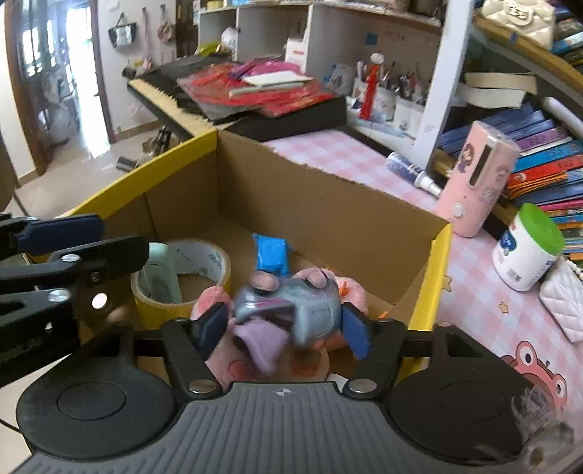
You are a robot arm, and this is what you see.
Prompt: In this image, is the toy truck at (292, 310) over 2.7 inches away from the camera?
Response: Yes

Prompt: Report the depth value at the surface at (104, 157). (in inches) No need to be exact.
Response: Maybe 75 inches.

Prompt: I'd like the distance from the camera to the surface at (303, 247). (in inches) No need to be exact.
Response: Depth: 11 inches.

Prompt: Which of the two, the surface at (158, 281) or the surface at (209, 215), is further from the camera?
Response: The surface at (209, 215) is the more distant one.

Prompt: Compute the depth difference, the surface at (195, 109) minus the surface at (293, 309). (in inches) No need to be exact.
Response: 16 inches more distance.

